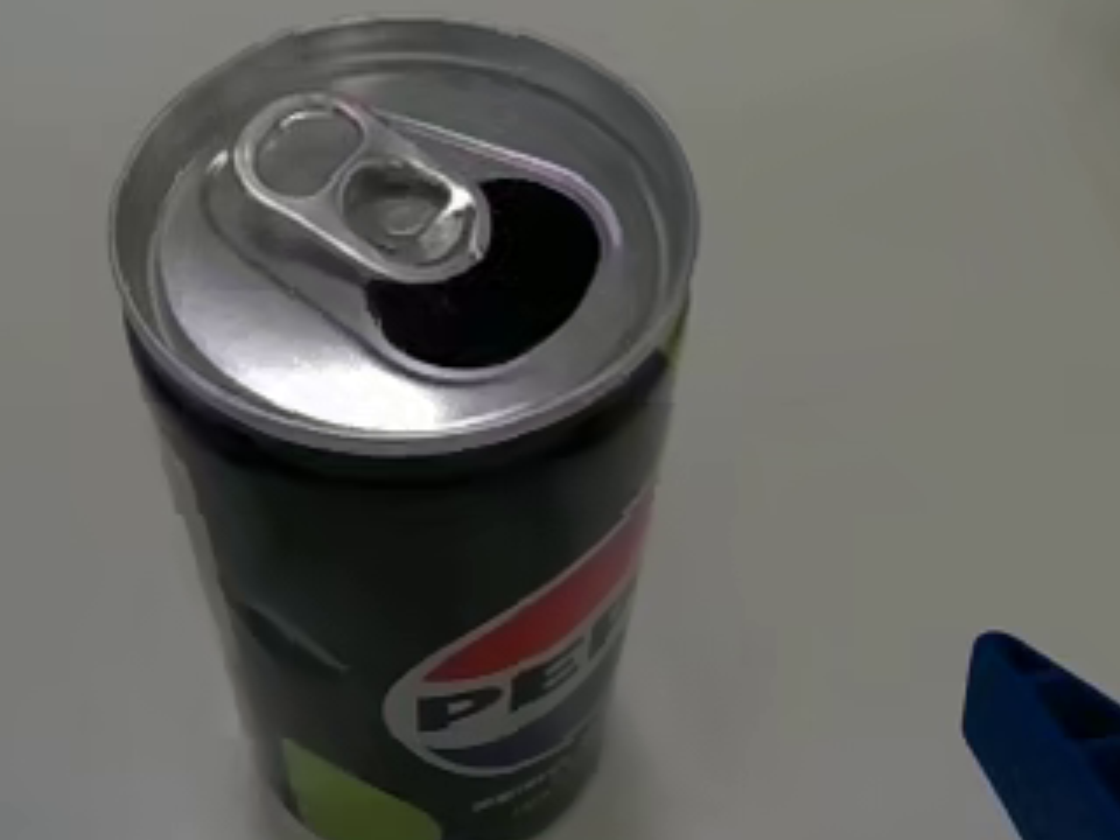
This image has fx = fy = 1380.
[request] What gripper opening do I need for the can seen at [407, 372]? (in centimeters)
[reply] approx. 4.7 centimeters
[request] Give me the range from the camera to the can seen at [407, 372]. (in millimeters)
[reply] approx. 112 millimeters
